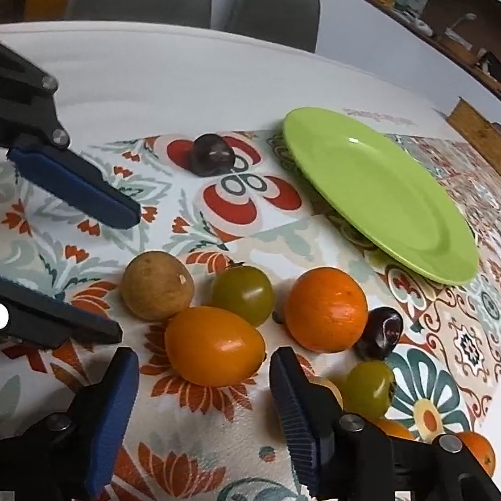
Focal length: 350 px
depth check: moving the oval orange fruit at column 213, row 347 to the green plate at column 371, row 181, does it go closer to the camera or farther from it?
Farther.

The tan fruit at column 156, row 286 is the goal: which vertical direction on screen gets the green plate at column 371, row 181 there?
Down.

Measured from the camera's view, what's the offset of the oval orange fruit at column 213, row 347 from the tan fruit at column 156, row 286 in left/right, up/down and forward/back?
21 mm right; 20 mm down; 13 mm back.

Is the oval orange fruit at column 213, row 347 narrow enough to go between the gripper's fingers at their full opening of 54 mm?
Yes.

